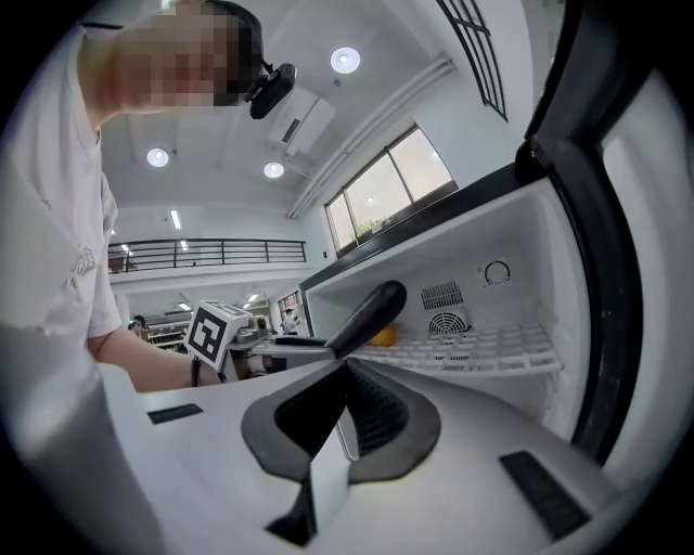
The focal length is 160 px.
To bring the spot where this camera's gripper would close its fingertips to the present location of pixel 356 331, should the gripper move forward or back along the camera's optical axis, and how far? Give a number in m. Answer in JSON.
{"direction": "forward", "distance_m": 0.083}

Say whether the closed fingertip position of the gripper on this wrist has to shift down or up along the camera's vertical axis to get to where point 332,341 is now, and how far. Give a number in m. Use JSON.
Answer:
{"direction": "down", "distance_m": 0.029}

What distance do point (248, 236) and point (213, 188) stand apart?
1761 millimetres

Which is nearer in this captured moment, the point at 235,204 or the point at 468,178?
the point at 468,178

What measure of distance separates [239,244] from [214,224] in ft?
2.94

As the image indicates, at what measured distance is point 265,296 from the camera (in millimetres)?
5697

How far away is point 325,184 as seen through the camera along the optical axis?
167.21 inches

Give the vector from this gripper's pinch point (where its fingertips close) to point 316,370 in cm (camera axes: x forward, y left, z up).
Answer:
(-1.5, 1.2, -0.4)

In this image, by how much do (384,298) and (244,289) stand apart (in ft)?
18.17

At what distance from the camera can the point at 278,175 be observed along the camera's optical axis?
3.74 meters

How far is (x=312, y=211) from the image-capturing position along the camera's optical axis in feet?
16.22

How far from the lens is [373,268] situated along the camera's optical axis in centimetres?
21.6

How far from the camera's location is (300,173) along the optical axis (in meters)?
4.01

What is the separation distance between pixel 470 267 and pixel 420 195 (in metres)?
3.35

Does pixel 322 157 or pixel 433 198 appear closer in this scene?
pixel 433 198

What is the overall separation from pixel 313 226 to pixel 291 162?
1963mm

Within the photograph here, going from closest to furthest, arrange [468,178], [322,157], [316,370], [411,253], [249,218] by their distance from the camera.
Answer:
[316,370], [411,253], [468,178], [322,157], [249,218]

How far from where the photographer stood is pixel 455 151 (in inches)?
81.98

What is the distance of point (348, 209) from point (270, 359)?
14.875 feet

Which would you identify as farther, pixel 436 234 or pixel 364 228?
pixel 364 228

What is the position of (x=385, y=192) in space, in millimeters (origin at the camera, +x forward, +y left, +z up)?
(3467, -868, 1959)

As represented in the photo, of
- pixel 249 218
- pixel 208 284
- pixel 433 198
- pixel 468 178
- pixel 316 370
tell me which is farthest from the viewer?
pixel 249 218

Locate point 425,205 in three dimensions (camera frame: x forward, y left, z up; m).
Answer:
(2.860, -1.513, 1.404)

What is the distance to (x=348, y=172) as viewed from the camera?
3978mm

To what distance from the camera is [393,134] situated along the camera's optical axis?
301.3cm

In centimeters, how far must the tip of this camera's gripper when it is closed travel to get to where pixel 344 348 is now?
9.3

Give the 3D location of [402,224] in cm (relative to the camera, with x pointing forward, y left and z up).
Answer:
(15.9, -5.6, 5.4)
